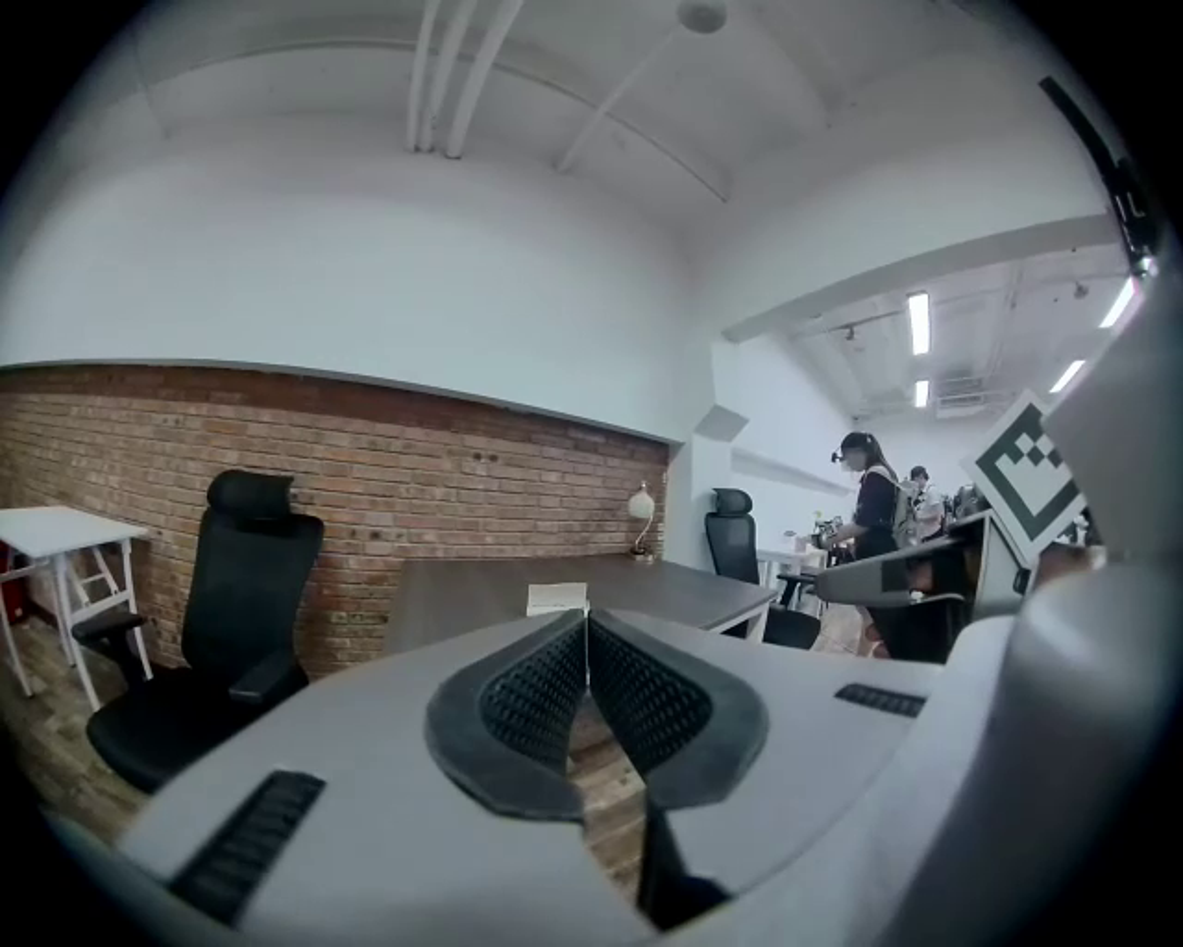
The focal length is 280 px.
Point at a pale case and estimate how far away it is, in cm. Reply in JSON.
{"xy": [553, 602], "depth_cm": 72.2}
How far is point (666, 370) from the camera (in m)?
1.56
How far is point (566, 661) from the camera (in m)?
0.09
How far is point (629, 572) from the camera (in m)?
1.14
